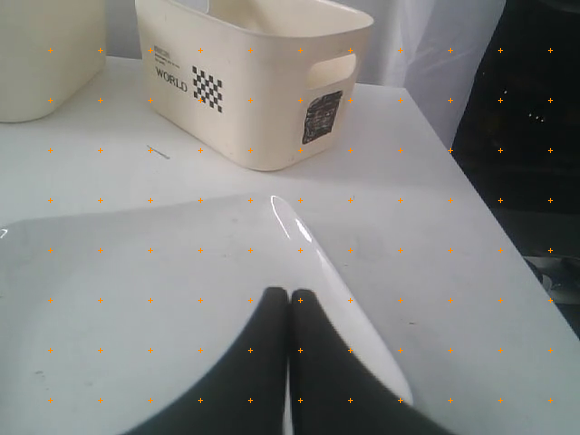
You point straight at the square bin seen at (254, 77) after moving 26 millimetres to the left and 35 millimetres up.
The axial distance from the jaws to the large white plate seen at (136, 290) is 181 millimetres.
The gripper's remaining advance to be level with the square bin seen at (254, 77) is 304 millimetres.
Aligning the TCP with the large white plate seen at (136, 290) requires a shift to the left.
